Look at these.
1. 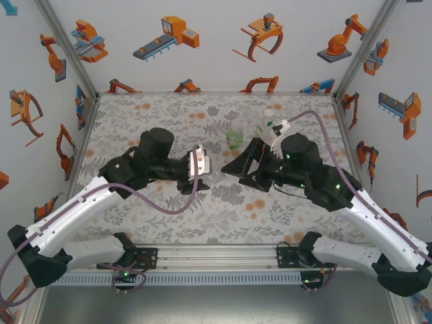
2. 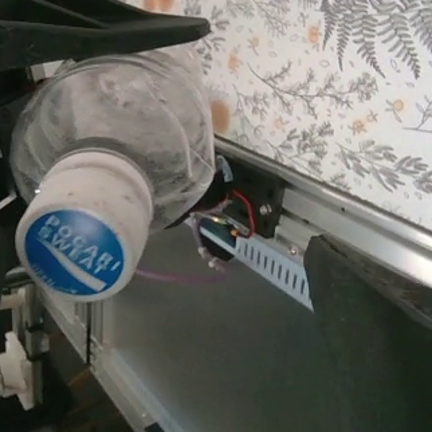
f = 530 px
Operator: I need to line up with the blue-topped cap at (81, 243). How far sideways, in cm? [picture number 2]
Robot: Left 1.7 centimeters.
